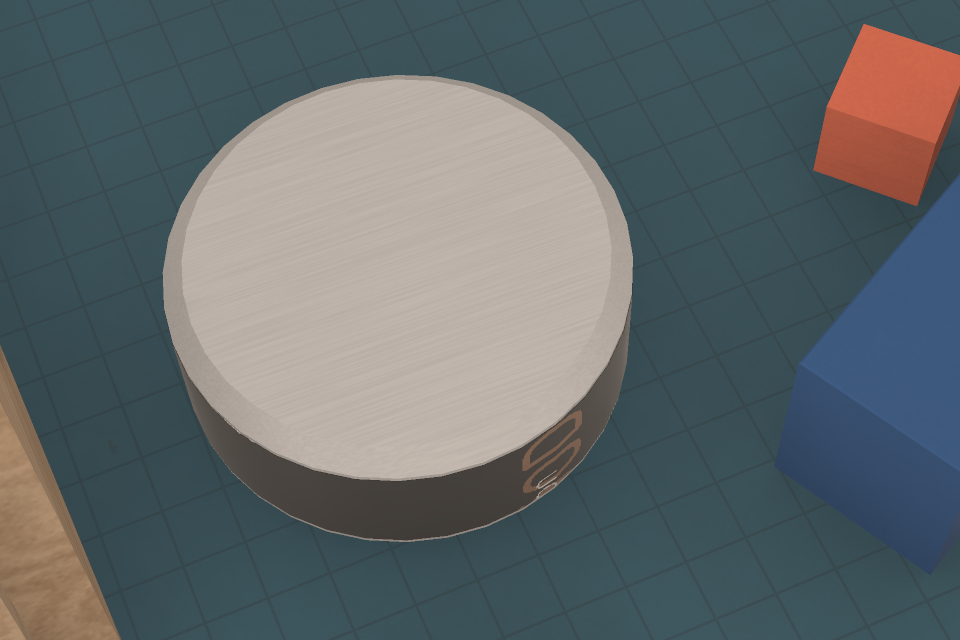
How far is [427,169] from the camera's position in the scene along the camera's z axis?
1.216ft

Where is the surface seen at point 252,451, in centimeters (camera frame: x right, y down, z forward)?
(-4.0, 2.3, 35.4)

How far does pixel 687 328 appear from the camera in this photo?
1.290 ft

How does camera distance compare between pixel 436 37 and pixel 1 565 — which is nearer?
pixel 1 565

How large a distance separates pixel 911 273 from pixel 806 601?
0.063m

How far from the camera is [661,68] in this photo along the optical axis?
1.391ft

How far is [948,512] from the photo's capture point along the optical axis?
0.344m

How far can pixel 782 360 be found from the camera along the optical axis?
38.9cm

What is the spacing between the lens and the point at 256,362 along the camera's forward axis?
0.352 m

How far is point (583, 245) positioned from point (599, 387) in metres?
0.026

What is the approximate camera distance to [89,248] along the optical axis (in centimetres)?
40.5

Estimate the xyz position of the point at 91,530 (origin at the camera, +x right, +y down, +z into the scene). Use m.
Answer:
(-0.072, 0.039, 0.375)

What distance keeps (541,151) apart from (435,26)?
0.230 ft

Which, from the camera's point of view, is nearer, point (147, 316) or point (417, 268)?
point (417, 268)

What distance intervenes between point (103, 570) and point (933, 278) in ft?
0.518

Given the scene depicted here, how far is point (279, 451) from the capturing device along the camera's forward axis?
347mm

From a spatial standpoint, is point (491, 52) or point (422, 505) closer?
point (422, 505)
